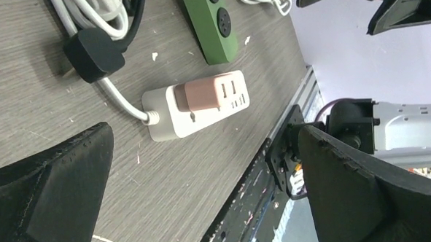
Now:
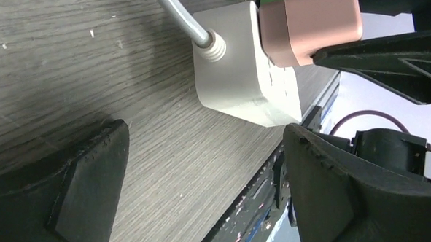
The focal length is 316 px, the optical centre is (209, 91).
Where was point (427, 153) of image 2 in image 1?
[374, 106]
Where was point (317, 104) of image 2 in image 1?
[295, 103]
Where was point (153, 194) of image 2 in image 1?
[167, 185]
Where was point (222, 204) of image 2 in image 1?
[224, 190]
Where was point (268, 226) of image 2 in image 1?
[277, 205]
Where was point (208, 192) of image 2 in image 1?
[209, 181]
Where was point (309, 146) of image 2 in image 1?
on the gripper
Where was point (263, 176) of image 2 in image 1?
[257, 167]
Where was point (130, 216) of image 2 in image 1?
[156, 198]
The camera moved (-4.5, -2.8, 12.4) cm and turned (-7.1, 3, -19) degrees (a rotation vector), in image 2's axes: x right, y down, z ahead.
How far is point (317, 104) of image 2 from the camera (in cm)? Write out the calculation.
Same point in image 1: (295, 103)
Lens distortion: small
With the camera's turn undone = (295, 103) rotated by (7.1, -3, 19) degrees = (276, 89)
Shift in x = 276 - 317 = -41 px
Pixels from centre = 276 - 209 = 67 px
Depth = (focal length * move right - pixels from centre * move ahead) / shift = (316 * (-4.5) - 67 * 12.4) / (-41) = (-1422 - 830.8) / (-41) = -2252.8 / (-41) = 54.9 cm
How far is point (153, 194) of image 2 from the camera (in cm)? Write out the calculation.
Same point in image 1: (167, 185)
Lens distortion: small
With the camera's turn undone = (167, 185) rotated by (7.1, -3, 19) degrees = (130, 124)
Shift in y = 124 - 194 = -70 px
Pixels from centre = 124 - 91 = 33 px
Depth = (focal length * move down - pixels from centre * move ahead) / shift = (316 * (-2.8) - 33 * 12.4) / (-70) = (-884.8 - 409.2) / (-70) = -1294 / (-70) = 18.5 cm
